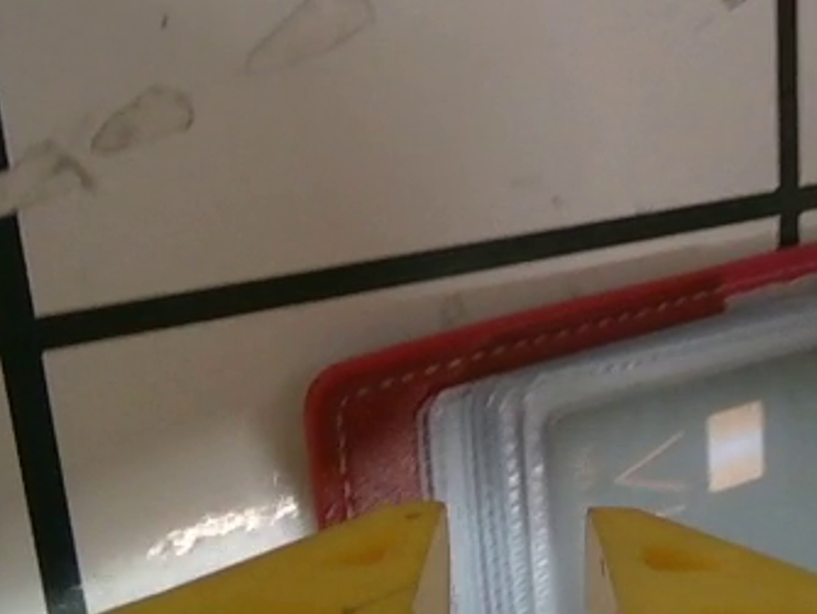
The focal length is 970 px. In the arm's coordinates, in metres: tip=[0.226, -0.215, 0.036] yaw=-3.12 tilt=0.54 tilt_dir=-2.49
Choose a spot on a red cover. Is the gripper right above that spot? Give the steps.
Red cover: pixel (370, 399)
Where the gripper would land: (436, 464)
Gap right in the image ≈ -0.007 m
Gap up in the image ≈ 0.009 m
Image right, in the arm's axes = (cos(yaw), sin(yaw)) = (cos(-3.12), sin(-3.12)) = (-1.000, -0.022)
Image up, in the arm's axes = (-sin(yaw), cos(yaw)) = (0.022, -1.000)
Move = gap right × image right + gap up × image up = -0.007 × (-1.000, -0.022) + 0.009 × (0.022, -1.000) = (0.007, -0.009) m
New position = tip + move = (0.226, -0.215) + (0.007, -0.009) = (0.233, -0.224) m
Length of the move = √(0.007² + (-0.009)²) = 0.011 m
Lined up (within 0.02 m)? 0.011 < 0.02, so yes
